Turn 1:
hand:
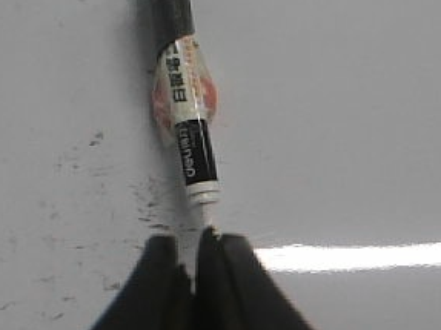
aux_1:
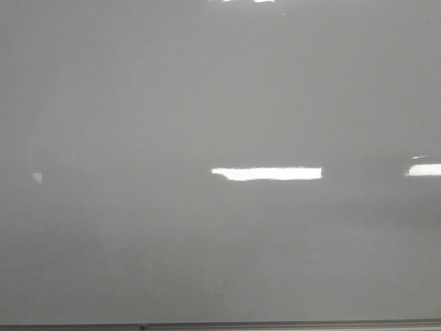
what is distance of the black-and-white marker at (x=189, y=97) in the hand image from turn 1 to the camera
0.335 metres
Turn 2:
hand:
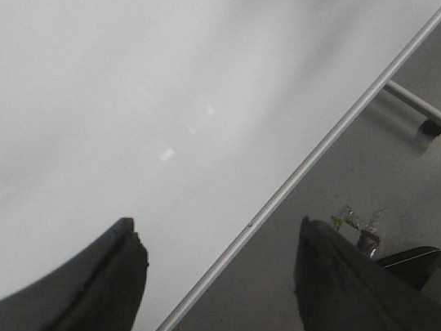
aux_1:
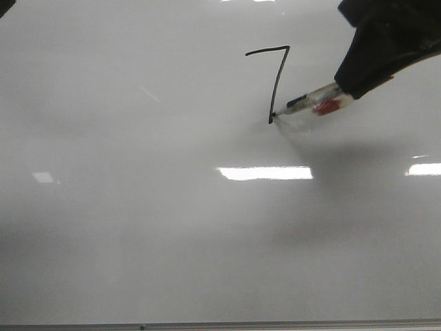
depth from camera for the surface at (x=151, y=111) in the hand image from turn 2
0.319 metres
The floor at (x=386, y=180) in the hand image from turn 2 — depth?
1.041 metres
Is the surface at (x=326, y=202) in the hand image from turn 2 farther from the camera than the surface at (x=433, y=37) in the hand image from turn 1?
yes
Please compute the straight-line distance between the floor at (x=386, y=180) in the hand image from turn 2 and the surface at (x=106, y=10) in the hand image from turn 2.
0.927 metres
